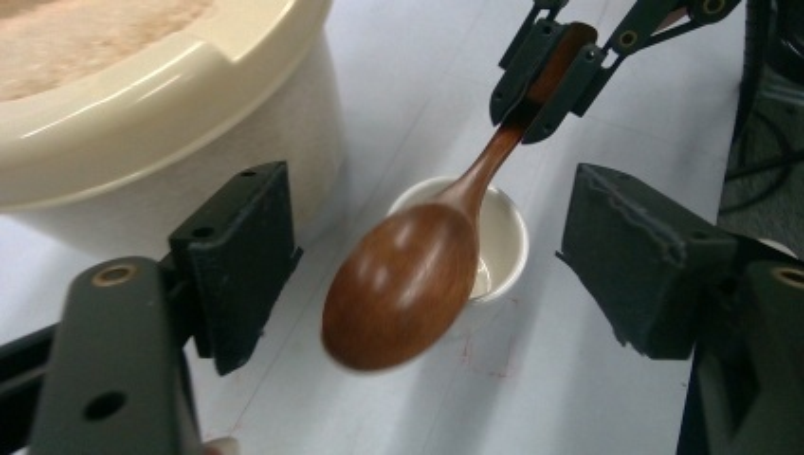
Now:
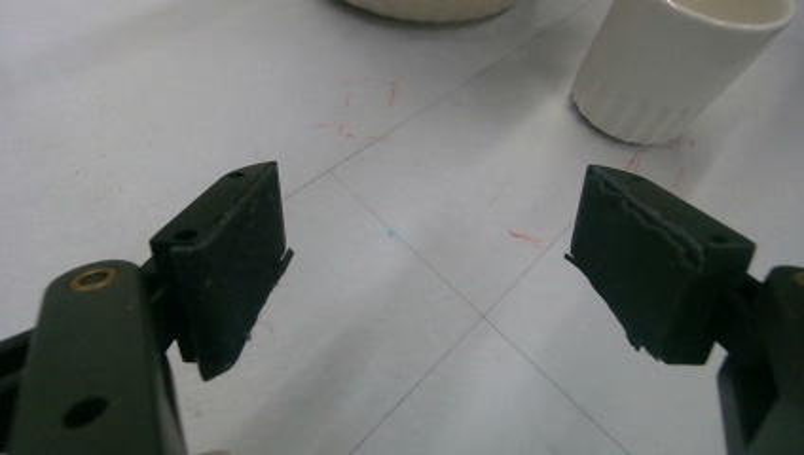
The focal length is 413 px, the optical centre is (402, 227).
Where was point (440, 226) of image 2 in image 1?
out of view
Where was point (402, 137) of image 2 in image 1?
[262, 412]
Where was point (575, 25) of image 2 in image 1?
[392, 188]
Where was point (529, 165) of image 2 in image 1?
[380, 394]
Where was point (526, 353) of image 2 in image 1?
out of view
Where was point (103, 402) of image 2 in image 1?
on the gripper
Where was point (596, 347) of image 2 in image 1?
out of view
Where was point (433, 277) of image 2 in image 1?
out of view
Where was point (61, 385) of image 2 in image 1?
on the gripper
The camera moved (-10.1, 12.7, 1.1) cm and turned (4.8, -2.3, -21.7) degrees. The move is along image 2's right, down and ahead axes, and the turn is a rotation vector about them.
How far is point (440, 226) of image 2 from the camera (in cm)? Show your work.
In image 1: out of view, so can't triangulate
Estimated depth ≈ 17.7 cm
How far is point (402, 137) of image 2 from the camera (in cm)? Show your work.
In image 1: (262, 412)
Lens distortion: small
Without the rotation = (262, 412) rotated by (-4.8, 2.3, 21.7) degrees = (209, 387)
Parallax in y = 387 - 137 = 250 px
Pixels from centre = 387 - 227 = 160 px
Depth = (focal length × move down - pixels from centre × move ahead) / parallax = (413 × 12.7 - 160 × 1.1) / 250 = (5245.1 - 176) / 250 = 5069.1 / 250 = 20.3 cm
